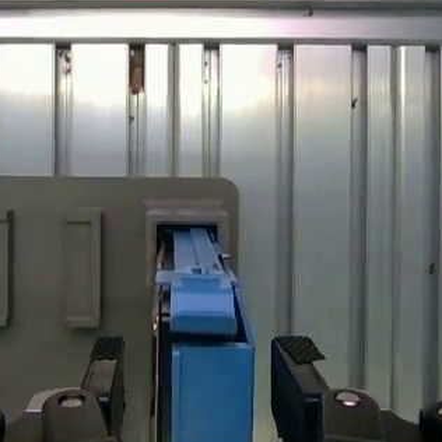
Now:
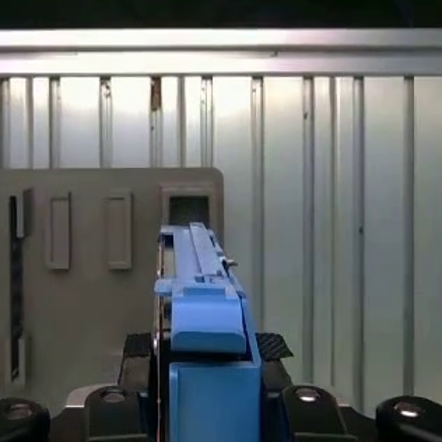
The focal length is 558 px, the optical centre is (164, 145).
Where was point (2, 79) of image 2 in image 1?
out of view
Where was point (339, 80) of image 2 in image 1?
[404, 51]
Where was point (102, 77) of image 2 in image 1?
[59, 44]
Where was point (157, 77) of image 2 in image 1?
[139, 44]
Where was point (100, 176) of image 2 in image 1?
[55, 189]
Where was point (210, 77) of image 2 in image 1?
[216, 45]
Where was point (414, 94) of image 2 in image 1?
out of view
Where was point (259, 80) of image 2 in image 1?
[287, 50]
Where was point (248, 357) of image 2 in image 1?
on the gripper
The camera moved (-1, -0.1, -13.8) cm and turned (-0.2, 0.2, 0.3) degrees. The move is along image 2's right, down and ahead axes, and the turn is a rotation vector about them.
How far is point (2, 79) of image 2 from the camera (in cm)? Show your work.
In image 1: out of view, so can't triangulate
Estimated depth ≈ 44.0 cm
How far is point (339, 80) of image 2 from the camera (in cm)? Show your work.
In image 1: (404, 51)
Lens distortion: small
Corrected for the turn = (404, 51) rotated by (0.2, -0.2, -0.3) degrees = (401, 48)
Shift in x = 401 - 339 = 62 px
Pixels from centre = 401 - 164 = 237 px
Depth = (focal length · move right - pixels from centre · move ahead) / shift = (558 · (-1) - 237 · (-13.8)) / 62 = (-558 - (-3270.6)) / 62 = 2712.6 / 62 = 43.8 cm
